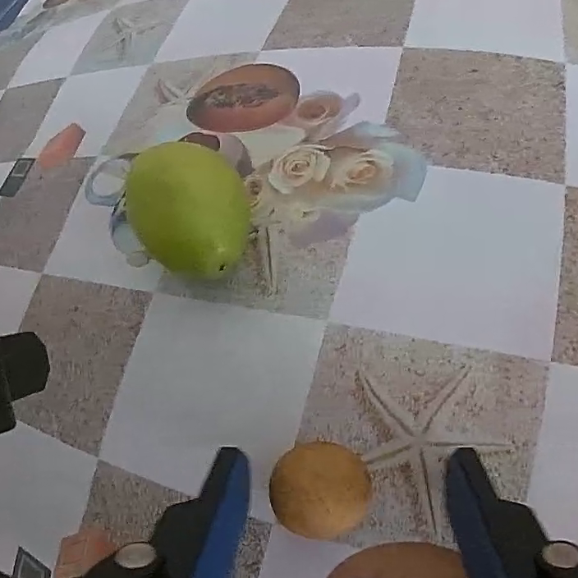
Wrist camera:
narrower than 4 centimetres, the small round tan fruit at pixel (319, 491)? Write 1 for yes and 0 for no. 1
What depth does the camera see the small round tan fruit at pixel (319, 491) at? Don't use digits. eleven centimetres
